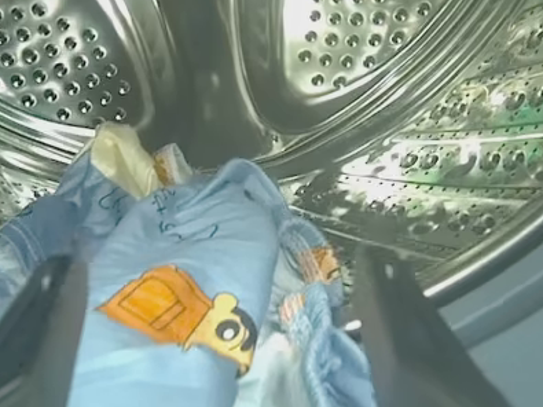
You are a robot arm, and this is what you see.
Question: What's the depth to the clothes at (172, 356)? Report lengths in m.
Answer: 0.154

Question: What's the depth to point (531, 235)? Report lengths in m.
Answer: 0.214

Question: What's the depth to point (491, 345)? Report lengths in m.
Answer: 0.202

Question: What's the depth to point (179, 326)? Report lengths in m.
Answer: 0.180

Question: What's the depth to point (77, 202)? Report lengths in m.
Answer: 0.303

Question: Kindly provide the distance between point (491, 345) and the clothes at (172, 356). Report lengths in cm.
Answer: 9.9

